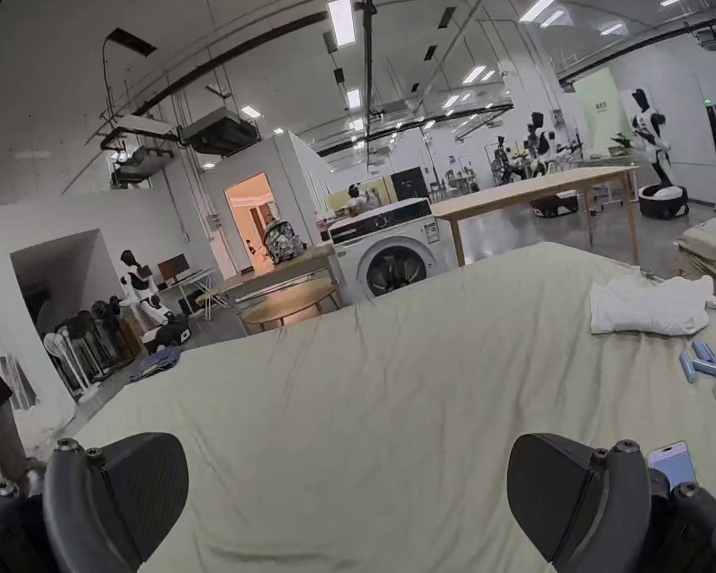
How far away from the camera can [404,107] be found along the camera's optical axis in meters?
7.167

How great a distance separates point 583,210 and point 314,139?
723.2cm

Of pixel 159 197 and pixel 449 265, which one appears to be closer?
pixel 449 265

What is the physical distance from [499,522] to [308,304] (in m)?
1.692

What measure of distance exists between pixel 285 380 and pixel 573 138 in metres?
7.244

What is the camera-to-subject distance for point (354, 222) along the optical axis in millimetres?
1563

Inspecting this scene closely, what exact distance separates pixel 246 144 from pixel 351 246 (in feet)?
19.093

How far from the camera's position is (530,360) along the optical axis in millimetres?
485

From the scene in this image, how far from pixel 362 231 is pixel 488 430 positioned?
131.0cm

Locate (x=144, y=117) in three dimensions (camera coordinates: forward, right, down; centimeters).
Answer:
(302.2, -317.8, -259.4)

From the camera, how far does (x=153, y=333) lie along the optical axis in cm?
329.0

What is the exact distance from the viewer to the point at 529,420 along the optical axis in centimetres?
36.2

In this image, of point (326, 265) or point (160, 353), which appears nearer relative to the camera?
point (160, 353)

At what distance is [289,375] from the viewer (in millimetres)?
748

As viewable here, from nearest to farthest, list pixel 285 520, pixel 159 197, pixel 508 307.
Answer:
pixel 285 520 → pixel 508 307 → pixel 159 197

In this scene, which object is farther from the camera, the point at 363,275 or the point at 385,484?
the point at 363,275

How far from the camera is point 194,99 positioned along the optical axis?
18.406 feet

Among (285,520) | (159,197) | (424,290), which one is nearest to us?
(285,520)

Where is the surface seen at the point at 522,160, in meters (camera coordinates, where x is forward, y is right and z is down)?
(5.494, 3.774, -2.893)

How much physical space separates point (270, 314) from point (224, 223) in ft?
17.796

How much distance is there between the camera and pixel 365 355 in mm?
729

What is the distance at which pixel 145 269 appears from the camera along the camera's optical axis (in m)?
3.305

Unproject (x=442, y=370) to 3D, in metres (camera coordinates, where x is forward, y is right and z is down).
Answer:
(0.566, 0.178, 0.173)
